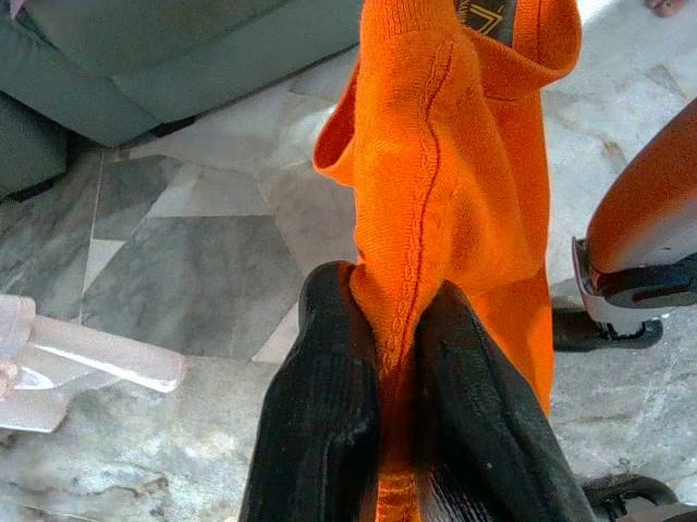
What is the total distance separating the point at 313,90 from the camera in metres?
1.049

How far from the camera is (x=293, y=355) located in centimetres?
6.3

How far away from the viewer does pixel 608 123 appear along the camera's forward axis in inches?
32.63

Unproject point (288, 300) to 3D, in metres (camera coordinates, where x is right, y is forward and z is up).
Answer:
(-0.121, 0.856, -0.081)

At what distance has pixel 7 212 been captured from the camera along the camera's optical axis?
1149mm

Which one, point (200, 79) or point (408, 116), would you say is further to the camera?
point (200, 79)

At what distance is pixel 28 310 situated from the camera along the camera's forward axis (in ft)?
1.711

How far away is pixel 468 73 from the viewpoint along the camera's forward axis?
0.266 ft

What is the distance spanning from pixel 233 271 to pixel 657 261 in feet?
2.431

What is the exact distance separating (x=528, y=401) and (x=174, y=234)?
3.336 ft

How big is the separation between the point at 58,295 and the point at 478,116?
1153 mm

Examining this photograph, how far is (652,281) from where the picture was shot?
37.4 centimetres

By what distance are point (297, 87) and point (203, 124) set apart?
255 millimetres

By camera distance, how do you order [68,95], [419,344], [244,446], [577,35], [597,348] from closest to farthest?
[419,344], [577,35], [597,348], [244,446], [68,95]

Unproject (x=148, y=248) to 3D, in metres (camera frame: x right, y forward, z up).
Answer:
(-0.454, 0.988, 0.024)

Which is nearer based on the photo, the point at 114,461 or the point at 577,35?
the point at 577,35

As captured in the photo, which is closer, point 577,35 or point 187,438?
point 577,35

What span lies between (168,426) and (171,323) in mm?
201

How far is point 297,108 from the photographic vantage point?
1040 mm

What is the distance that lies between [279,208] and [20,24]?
0.533m

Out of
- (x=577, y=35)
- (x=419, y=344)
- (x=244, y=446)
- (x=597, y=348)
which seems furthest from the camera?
(x=244, y=446)

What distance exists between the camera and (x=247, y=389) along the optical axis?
0.810m

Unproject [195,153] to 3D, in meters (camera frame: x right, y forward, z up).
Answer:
(-0.374, 1.063, 0.256)
